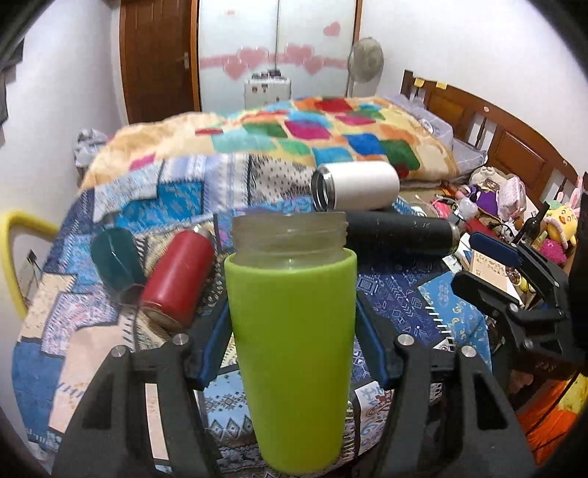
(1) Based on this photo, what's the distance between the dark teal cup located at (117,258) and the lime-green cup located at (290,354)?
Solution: 252 millimeters
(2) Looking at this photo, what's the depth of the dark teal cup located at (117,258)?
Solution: 214 millimeters
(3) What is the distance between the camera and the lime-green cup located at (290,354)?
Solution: 81 millimeters
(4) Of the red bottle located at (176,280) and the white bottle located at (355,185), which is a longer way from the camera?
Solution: the white bottle
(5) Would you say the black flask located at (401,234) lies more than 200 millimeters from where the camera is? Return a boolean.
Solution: true
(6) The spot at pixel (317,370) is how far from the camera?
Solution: 83 millimeters
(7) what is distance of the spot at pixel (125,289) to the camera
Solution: 203 millimeters
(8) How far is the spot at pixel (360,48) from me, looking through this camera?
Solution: 1223 millimeters
